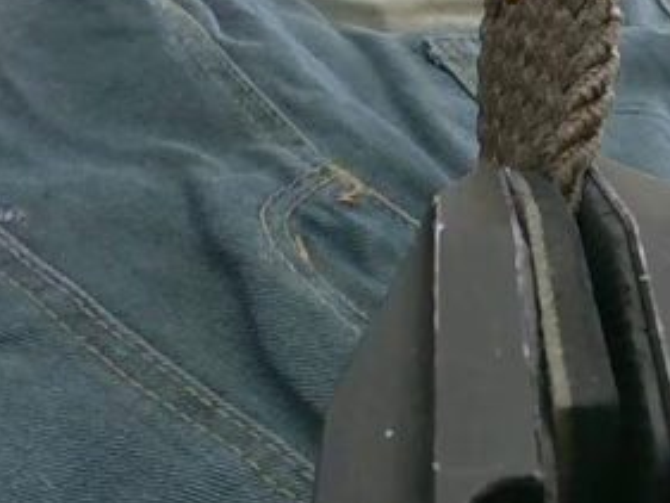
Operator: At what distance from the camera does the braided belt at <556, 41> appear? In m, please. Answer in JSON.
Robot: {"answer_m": 0.093}
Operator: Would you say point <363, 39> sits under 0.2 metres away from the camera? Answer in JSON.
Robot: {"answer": false}
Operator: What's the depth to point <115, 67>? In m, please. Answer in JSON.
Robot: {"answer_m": 0.297}
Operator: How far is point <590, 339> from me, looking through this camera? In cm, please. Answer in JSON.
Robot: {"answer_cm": 6.4}
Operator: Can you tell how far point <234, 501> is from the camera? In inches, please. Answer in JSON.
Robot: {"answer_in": 7.3}
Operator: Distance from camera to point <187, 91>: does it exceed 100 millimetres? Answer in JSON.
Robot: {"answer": true}
